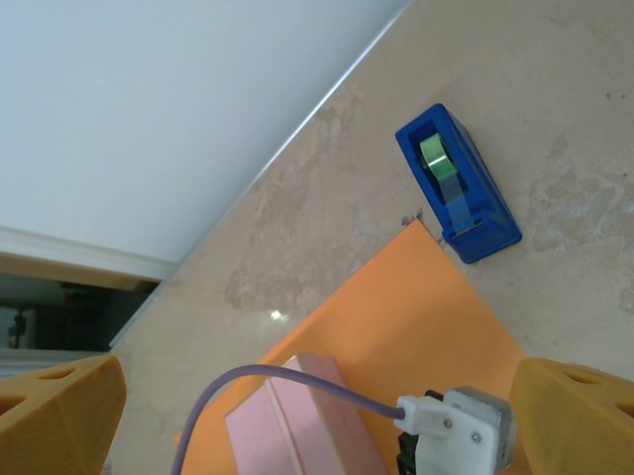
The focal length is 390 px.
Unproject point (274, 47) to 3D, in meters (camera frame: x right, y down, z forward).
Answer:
(-0.062, -0.292, 0.605)

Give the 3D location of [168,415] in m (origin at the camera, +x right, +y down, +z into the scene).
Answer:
(-0.261, 0.323, 0.694)

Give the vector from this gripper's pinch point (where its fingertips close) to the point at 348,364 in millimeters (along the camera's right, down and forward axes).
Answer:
(40, 123, 378)

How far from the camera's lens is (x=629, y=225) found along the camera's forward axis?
1.059 feet

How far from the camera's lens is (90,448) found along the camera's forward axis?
3.28 inches

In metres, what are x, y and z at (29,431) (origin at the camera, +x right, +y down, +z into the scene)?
(-0.049, 0.034, 0.066)

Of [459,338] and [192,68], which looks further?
[192,68]

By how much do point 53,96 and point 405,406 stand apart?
59.7 cm

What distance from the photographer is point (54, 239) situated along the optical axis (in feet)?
2.400

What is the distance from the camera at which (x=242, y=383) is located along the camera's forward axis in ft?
1.929

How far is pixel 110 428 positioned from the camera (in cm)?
9.1

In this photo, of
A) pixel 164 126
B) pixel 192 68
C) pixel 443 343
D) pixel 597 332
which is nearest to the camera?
pixel 597 332

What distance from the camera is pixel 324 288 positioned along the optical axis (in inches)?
20.73

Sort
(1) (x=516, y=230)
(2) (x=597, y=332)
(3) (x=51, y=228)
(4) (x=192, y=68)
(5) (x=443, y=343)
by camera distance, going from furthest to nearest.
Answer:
1. (3) (x=51, y=228)
2. (4) (x=192, y=68)
3. (5) (x=443, y=343)
4. (1) (x=516, y=230)
5. (2) (x=597, y=332)

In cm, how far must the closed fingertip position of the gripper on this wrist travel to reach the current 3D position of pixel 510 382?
32.9

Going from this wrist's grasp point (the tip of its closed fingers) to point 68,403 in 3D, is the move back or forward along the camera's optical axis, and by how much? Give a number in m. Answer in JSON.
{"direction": "back", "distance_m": 0.018}

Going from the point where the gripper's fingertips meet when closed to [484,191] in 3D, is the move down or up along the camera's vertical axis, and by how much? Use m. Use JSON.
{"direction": "up", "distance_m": 0.074}

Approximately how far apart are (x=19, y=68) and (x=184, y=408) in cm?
56.3

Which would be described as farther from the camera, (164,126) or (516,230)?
(164,126)

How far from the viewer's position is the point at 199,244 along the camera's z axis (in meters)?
0.778

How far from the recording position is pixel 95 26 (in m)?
0.496

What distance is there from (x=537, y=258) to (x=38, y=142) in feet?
2.234

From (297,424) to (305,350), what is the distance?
4.66 inches

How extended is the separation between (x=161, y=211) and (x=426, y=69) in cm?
54.8

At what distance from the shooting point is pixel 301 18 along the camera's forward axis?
58.6cm

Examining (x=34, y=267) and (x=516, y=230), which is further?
(x=34, y=267)

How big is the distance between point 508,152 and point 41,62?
0.585 metres
